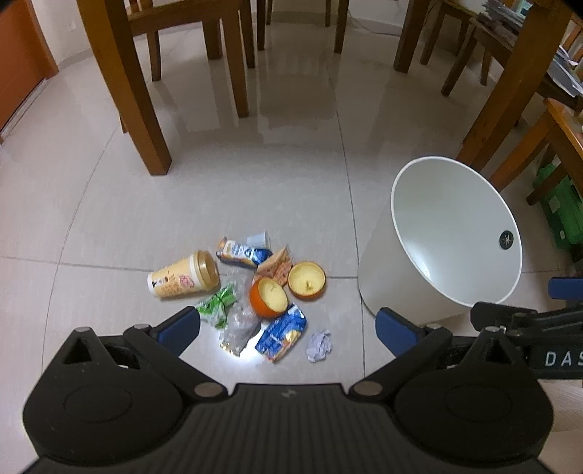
How far into the scene is the point at (96, 426), counting from the camera? A rough figure will do.
4 cm
Tell me the distance from the camera to the point at (239, 375). A rough figure will do.
50 cm
Is the point at (351, 420) further back in the scene than the point at (295, 364)? Return a boolean.
false
Report the depth value at the point at (172, 240). A rough figure will do.
62 cm
Could you estimate how far the point at (166, 109) is from the camera? A rough figure will do.
85 cm
The point at (172, 240) from the point at (452, 155), distance? A rough figure will do.
94 cm
Depth of the point at (452, 155) from the viewer? A rough figure will do.
80 cm
